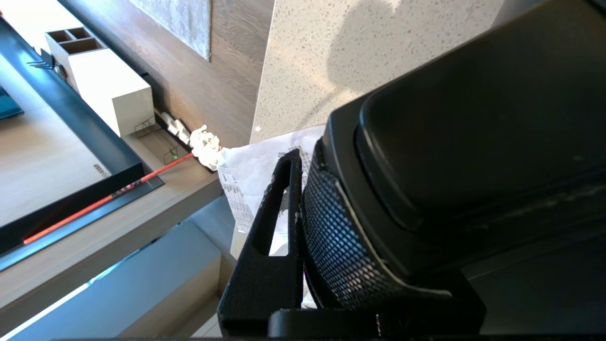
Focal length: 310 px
Need the farther of point <252, 43> and point <57, 322> from the camera.
=> point <57, 322>
Is it point <77, 75> or point <317, 78> that's farther from the camera?
=> point <77, 75>
Can you tell how far point <157, 135> is from the camera?
=> 9 ft
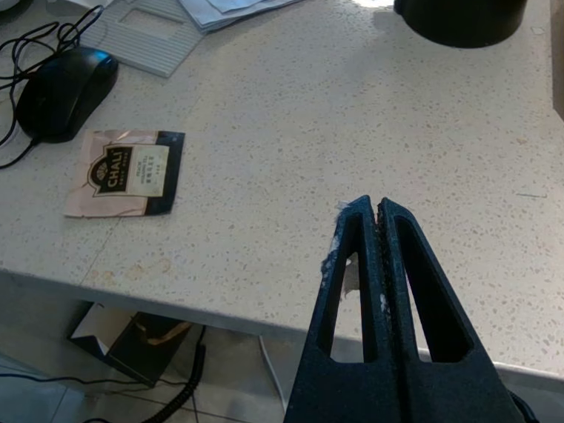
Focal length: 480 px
Need the farther of point <288, 22> and point <309, 159> from the camera.
=> point <288, 22>
Is it point <518, 192> or point <505, 331> that's farther from the camera?
=> point <518, 192>
Can you tell how far point <139, 4> is from the camera?
=> 2 ft
